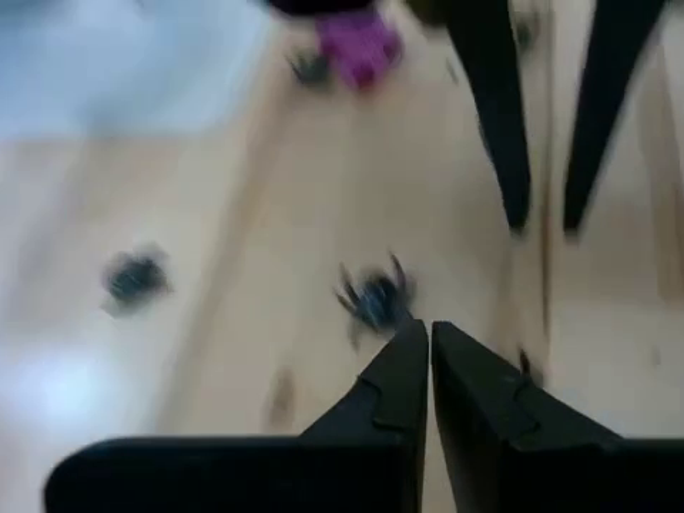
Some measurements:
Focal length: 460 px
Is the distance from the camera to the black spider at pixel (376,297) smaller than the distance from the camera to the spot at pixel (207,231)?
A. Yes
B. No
A.

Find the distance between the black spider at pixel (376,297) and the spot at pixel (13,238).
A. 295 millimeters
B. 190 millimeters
B.

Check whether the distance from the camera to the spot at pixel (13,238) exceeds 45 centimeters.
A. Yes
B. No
B.

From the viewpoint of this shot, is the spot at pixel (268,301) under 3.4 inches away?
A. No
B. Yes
A.

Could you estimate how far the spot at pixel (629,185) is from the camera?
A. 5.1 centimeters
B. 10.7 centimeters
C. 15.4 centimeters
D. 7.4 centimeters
C.

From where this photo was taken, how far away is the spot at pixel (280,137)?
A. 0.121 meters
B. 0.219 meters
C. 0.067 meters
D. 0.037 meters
B.

